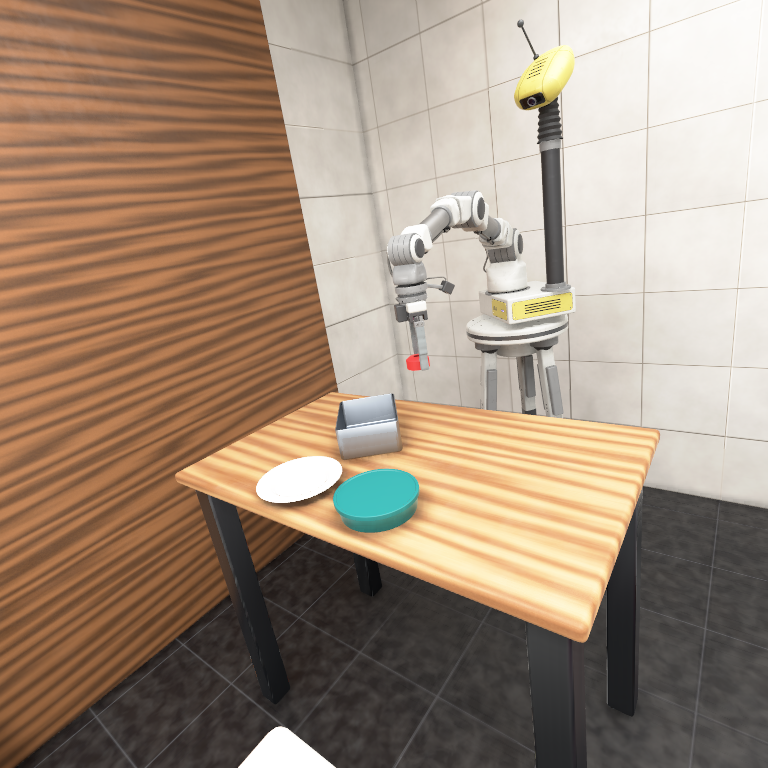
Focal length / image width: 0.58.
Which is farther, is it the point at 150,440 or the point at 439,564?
the point at 150,440

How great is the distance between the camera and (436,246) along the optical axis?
2.334 meters

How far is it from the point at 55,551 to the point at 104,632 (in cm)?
34.2

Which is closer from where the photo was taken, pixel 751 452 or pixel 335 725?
pixel 335 725

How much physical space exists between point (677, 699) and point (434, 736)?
65.8 cm

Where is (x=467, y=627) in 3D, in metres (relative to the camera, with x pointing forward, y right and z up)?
(1.539, 0.282, -0.822)

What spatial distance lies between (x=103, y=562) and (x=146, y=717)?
49.2 cm

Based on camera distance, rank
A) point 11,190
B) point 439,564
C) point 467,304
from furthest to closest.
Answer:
point 467,304
point 11,190
point 439,564

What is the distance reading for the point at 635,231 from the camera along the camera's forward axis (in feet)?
5.883

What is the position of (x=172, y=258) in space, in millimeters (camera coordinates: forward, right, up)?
(1574, -731, 434)

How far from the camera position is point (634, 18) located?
62.20 inches

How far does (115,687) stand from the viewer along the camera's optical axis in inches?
60.39

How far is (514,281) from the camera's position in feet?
4.840

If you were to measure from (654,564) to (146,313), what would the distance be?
6.563ft

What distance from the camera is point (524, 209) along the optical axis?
201.5 cm

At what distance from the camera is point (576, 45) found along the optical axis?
1703 mm

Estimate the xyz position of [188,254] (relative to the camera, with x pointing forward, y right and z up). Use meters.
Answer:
(1.618, -0.694, 0.460)

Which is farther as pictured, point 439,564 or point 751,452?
point 751,452

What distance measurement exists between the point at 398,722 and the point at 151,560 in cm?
96.8

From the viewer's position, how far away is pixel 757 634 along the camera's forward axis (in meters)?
1.355

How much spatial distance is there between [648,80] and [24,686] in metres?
2.798

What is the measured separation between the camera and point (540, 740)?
715mm

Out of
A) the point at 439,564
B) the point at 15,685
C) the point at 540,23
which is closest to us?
the point at 439,564
